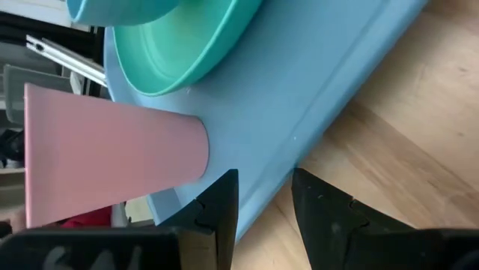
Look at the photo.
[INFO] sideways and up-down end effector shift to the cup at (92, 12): 10.1 cm left, then 7.5 cm up.
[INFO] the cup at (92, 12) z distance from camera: 14.4 cm.
